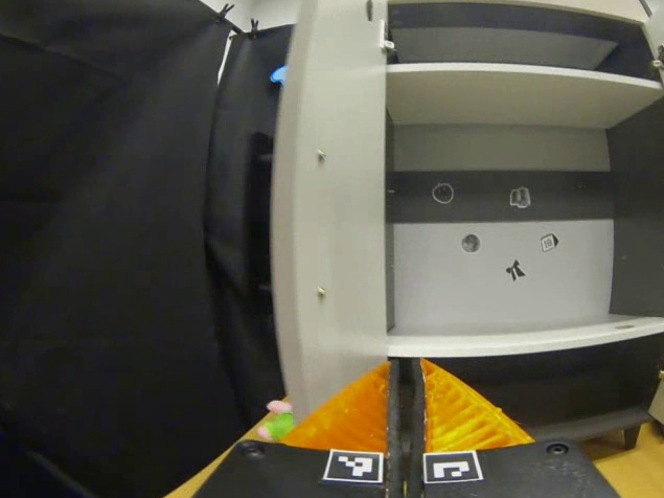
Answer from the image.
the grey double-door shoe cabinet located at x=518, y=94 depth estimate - 39.8 centimeters
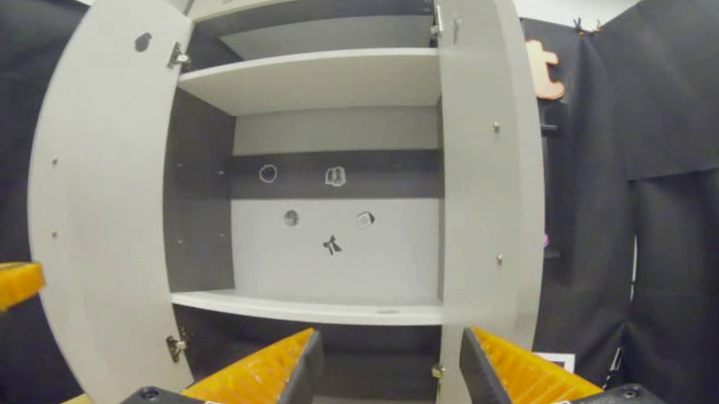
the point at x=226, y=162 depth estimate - 71.9 centimeters
